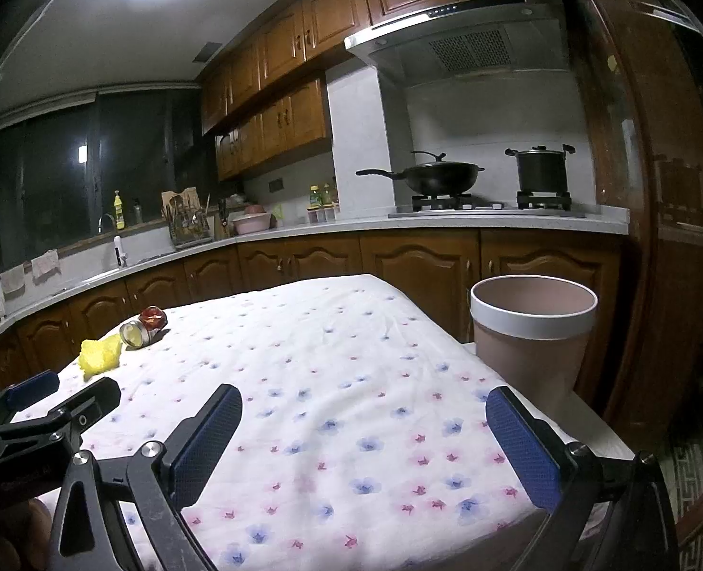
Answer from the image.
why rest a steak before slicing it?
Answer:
Resting helps the meat hold on to more of its juices when you cut it.
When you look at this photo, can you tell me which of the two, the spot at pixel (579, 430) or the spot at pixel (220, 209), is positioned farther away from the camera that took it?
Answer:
My answer is the spot at pixel (220, 209).
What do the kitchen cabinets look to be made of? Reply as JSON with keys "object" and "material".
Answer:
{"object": "kitchen cabinets", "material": "wood"}
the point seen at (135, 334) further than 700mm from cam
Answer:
No
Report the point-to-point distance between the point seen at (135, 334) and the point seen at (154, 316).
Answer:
Roughly 68mm.
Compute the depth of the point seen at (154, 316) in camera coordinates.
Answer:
It's about 467mm away.
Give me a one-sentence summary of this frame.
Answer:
Black gripper jaws with blue pads reach over a table with a floral cloth in a kitchen, with a bin beside it and a pan and pot on the stove behind.
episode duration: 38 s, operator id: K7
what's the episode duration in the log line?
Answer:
38 s
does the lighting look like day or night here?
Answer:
It looks like night, since the windows are dark.
